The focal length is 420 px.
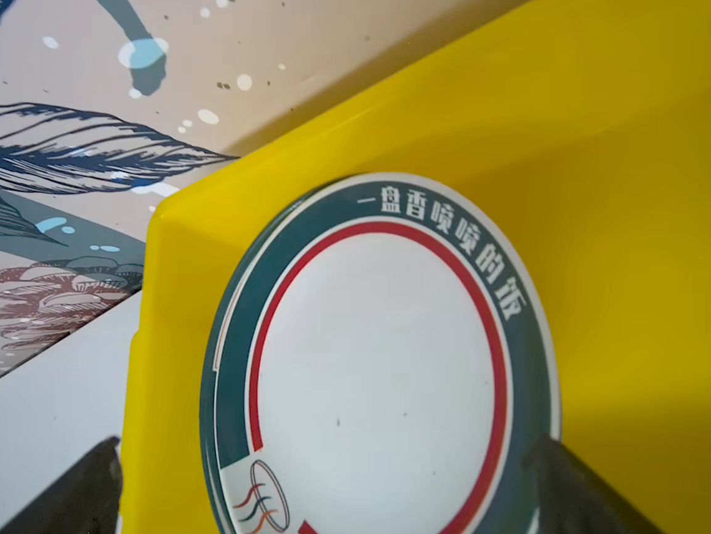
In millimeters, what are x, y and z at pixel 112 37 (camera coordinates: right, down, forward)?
(-138, -121, 218)

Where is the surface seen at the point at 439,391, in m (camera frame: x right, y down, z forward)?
(0.034, 0.048, 0.186)

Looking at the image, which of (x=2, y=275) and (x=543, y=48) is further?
(x=2, y=275)

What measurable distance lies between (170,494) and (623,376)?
23.2cm

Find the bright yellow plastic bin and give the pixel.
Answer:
(701,180)

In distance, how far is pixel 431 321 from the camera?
0.192 m

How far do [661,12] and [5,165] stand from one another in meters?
0.383

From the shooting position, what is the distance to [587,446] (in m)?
0.207

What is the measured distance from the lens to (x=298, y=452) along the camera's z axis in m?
0.215

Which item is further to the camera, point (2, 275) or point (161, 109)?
point (2, 275)

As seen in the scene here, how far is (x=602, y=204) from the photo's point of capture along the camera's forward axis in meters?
0.220

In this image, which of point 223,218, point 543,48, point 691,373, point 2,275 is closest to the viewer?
point 543,48

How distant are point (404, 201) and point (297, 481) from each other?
5.36 inches

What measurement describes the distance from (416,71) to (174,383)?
0.681 ft

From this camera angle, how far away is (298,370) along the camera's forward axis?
224 mm

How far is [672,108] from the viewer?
211 millimetres

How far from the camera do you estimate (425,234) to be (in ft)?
0.641

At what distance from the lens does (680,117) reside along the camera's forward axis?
0.209 metres
